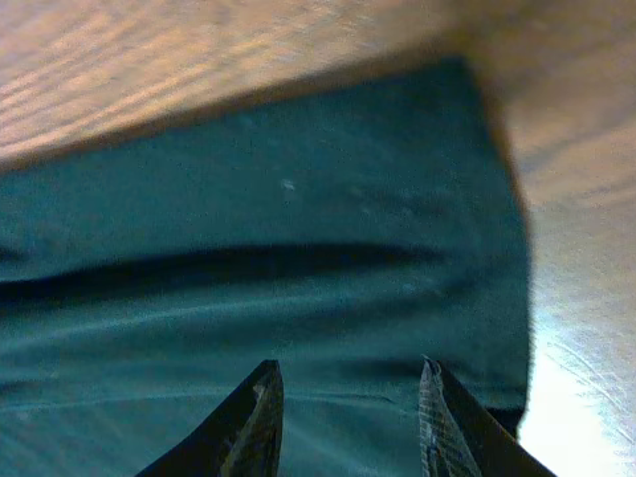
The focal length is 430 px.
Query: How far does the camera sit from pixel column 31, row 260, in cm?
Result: about 23.7 cm
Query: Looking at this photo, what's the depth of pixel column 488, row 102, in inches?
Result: about 5.4 in
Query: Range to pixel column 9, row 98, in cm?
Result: about 20.5 cm
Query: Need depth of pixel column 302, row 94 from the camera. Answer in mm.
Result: about 158 mm
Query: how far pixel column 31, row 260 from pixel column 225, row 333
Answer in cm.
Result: about 11.5 cm
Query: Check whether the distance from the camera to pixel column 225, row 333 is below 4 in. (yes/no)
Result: no
